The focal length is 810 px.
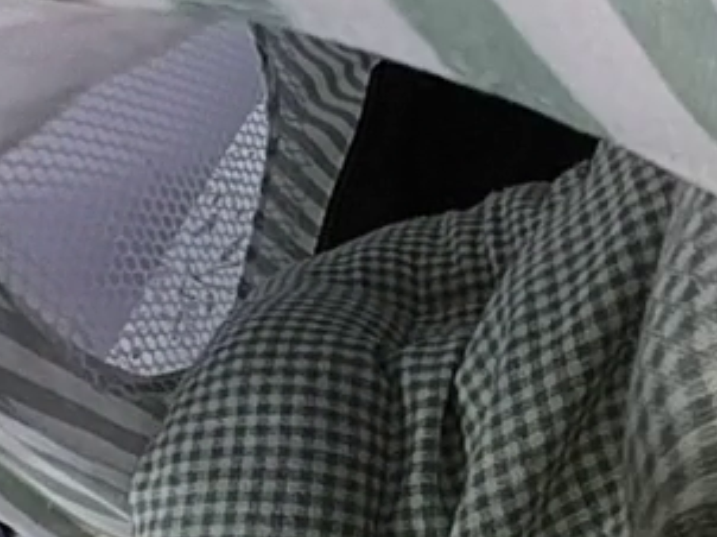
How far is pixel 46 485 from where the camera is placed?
0.28 meters

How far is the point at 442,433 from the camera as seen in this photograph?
0.23 metres

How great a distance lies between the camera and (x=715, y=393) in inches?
3.81

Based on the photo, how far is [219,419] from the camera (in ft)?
0.77

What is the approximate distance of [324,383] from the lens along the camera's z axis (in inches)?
9.29

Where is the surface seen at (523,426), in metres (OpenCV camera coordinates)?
(0.042, 0.041, 0.203)

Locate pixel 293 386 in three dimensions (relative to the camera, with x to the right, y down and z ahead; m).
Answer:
(-0.019, 0.034, 0.235)

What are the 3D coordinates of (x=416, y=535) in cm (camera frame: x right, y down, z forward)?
(1.5, 7.4, 21.6)

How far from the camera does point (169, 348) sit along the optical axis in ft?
1.91

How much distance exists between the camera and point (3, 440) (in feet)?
0.89

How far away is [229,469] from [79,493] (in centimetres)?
9.2

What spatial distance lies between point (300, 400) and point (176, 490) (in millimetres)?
45

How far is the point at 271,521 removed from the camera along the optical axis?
214mm

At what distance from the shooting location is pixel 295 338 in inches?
9.77
